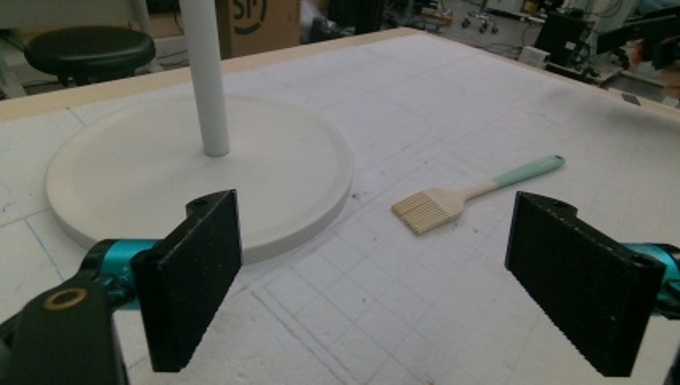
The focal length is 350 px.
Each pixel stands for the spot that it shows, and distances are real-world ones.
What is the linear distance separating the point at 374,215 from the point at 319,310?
8.5cm

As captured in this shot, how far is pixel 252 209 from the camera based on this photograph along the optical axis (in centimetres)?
21.7

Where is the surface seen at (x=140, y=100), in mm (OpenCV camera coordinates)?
(-193, -89, 334)

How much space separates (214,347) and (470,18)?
483.0 centimetres

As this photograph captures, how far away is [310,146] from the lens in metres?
0.282

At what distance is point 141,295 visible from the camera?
6.6 centimetres

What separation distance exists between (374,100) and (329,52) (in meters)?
0.170

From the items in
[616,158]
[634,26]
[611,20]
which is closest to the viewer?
[616,158]

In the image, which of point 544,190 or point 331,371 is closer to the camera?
point 331,371

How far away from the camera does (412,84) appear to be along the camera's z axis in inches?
18.08

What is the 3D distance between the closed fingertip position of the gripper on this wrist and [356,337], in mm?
85

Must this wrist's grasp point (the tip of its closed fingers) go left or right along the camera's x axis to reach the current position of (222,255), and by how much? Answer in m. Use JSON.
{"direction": "left", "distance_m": 0.041}

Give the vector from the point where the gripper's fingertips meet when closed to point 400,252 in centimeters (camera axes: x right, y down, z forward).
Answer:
(2.8, 3.0, 10.4)

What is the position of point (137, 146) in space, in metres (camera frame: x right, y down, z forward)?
(-0.148, -0.033, 0.251)

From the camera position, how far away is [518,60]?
3021 millimetres

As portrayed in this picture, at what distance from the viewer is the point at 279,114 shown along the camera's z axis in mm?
320

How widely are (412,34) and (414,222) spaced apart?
578 mm

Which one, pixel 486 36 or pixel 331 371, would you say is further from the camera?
pixel 486 36

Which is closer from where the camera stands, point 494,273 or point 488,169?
point 494,273

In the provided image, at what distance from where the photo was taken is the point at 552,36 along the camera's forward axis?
9.504ft

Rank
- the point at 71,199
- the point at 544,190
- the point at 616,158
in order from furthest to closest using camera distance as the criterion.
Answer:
1. the point at 616,158
2. the point at 544,190
3. the point at 71,199

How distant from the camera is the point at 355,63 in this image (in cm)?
49.6

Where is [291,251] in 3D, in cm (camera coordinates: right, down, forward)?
(-2.9, 3.5, 20.8)

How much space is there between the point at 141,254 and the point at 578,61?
12.116 ft

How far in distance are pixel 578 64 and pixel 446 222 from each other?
3.499m

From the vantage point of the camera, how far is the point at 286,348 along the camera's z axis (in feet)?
0.529

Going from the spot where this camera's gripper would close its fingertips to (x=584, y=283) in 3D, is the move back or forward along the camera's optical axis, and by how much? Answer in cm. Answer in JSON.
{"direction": "back", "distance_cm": 4.1}
